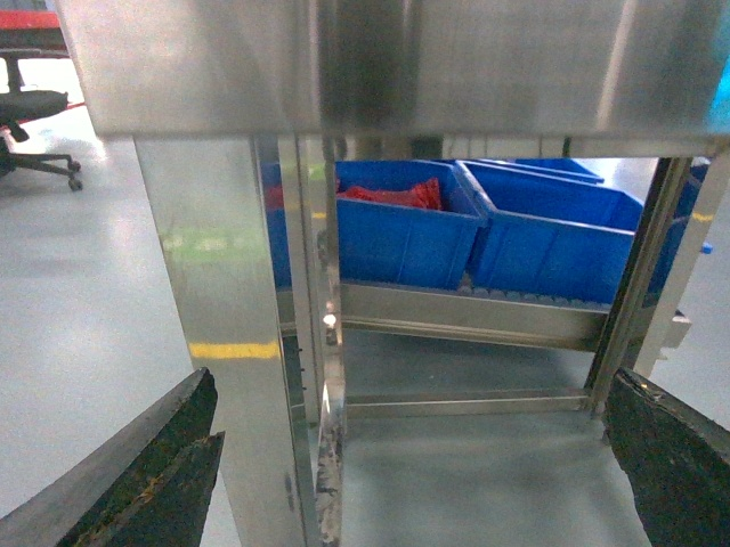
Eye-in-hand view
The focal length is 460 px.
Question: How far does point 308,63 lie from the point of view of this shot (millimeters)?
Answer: roughly 154 mm

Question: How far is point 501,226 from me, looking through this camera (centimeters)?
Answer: roughly 87.2 cm

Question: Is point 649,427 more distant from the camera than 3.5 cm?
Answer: yes

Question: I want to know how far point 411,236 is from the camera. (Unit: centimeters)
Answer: roughly 87.1 cm

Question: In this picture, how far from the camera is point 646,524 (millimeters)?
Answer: roughly 93 mm

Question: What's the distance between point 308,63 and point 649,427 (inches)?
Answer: roughly 5.6 in

